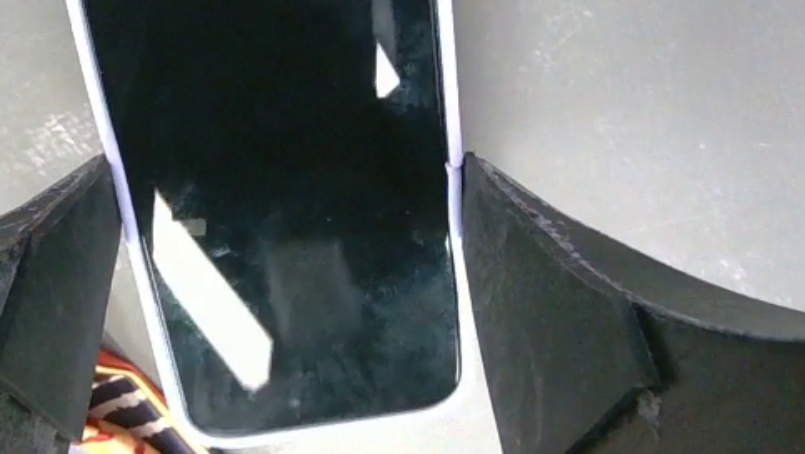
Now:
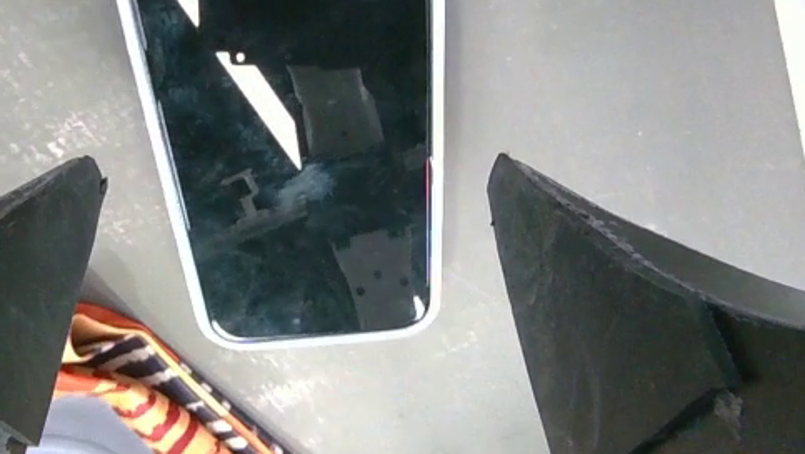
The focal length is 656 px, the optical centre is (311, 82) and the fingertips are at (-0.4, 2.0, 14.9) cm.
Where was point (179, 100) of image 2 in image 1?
[141, 102]
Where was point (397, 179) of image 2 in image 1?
[409, 197]
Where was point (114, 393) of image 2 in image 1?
[96, 441]
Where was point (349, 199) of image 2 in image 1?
[352, 226]
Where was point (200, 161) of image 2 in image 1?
[167, 180]
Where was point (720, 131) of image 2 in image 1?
out of view
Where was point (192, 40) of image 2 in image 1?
[153, 26]
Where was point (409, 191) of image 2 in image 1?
[425, 211]
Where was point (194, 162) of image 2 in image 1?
[159, 182]
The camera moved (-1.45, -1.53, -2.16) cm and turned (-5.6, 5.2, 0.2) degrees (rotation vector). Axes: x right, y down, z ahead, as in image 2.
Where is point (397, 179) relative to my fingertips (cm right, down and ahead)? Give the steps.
In image 1: (409, 197)
Lens distortion: small
With the camera's turn undone = (409, 197) rotated by (5.6, -5.2, -0.2) degrees = (348, 131)
Disparity in x = 348 − 397 = -49 px
Pixels from centre = 348 − 311 = 37 px
Depth = (focal length × move right − pixels from centre × move ahead) ÷ disparity = (656 × (-1.45) − 37 × (-2.16)) ÷ (-49) = (-951.2 − (-79.92)) ÷ (-49) = -871.28 ÷ (-49) = 17.8 cm
Right of the camera = (x − centre x) × depth ÷ focal length = (397 − 311) × 17.8 ÷ 656 = 2.3 cm
Down from the camera = (y − centre y) × depth ÷ focal length = (179 − 82) × 17.8 ÷ 656 = 2.6 cm
From the fingertips = (right, down, depth) − fingertips = (2.3, 2.6, 17.8) − (-0.4, 2.0, 14.9) = (2.7, 0.6, 2.9) cm
Between the fingers? no
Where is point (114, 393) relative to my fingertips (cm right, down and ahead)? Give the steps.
In image 1: (96, 441)
Lens distortion: small
With the camera's turn undone = (96, 441) rotated by (5.6, -5.2, -0.2) degrees = (41, 373)
Disparity in x = 41 − 114 = -73 px
Pixels from centre = 41 − 311 = -270 px
Depth = (focal length × move right − pixels from centre × move ahead) ÷ disparity = (656 × (-1.45) − (-270) × (-2.16)) ÷ (-73) = (-951.2 − 583.2) ÷ (-73) = -1534.4 ÷ (-73) = 21.0 cm
Right of the camera ≈ -6.4 cm
Down from the camera ≈ 10.1 cm
From the fingertips = (right, down, depth) − fingertips = (-6.4, 10.1, 21.0) − (-0.4, 2.0, 14.9) = (-6.0, 8.1, 6.1) cm
Between the fingers? no
